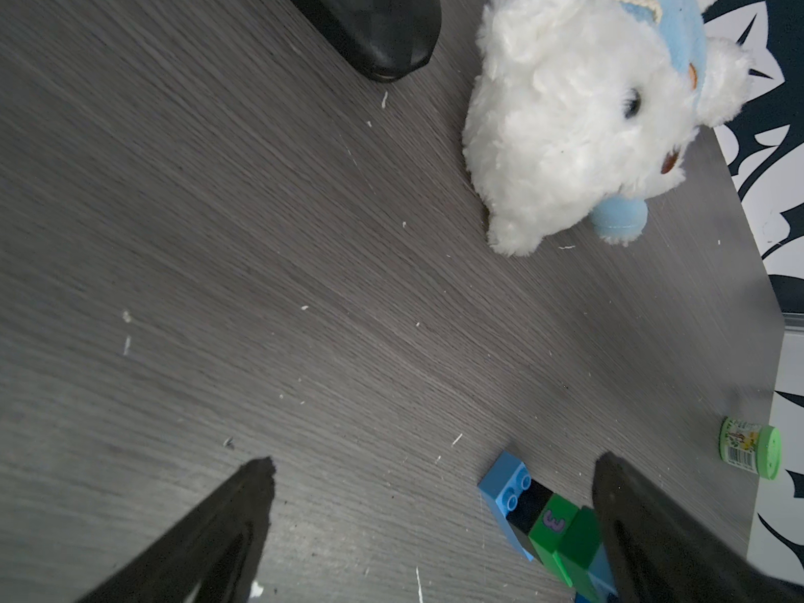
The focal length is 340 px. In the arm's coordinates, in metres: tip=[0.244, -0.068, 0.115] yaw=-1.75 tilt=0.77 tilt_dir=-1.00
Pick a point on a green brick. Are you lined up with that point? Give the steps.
Green brick: pixel (579, 546)
Spot straight below the gripper: (318, 393)
Gap right in the image ≈ 0.124 m
Gap up in the image ≈ -0.085 m
Image right, in the arm's axes = (cos(yaw), sin(yaw)) = (cos(-1.75), sin(-1.75)) = (-0.178, -0.984)
Image up, in the arm's axes = (-sin(yaw), cos(yaw)) = (0.984, -0.178)
Move = gap right · image right + gap up · image up = 0.124 · (-0.178, -0.984) + (-0.085) · (0.984, -0.178) = (-0.106, -0.107) m
New position = tip + move = (0.244, -0.068) + (-0.106, -0.107) = (0.138, -0.175) m
Length of the move = √((-0.106)² + (-0.107)²) = 0.151 m
Lined up (within 0.02 m)? 0.151 ≥ 0.02, so no
